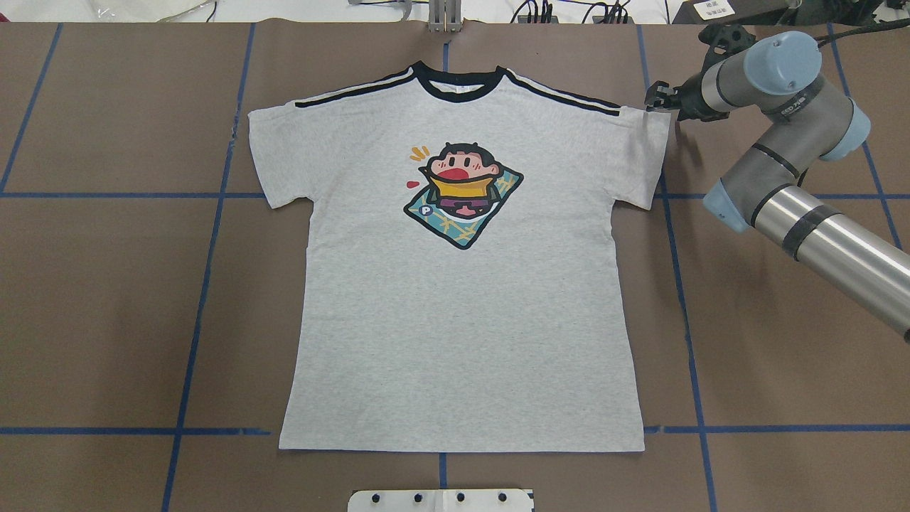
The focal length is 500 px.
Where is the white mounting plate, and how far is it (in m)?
(400, 500), 0.708 m
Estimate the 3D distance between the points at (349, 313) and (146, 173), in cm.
46.7
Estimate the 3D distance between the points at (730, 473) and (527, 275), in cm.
42.3
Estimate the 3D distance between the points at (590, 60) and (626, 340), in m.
0.581
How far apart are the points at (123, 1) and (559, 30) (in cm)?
103.7
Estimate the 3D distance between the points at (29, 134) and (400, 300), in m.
0.779
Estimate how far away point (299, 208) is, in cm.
89.0
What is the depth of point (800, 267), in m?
0.859
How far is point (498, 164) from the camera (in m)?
0.922
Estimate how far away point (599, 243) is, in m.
0.866
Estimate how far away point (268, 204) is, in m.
0.888
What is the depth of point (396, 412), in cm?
76.3
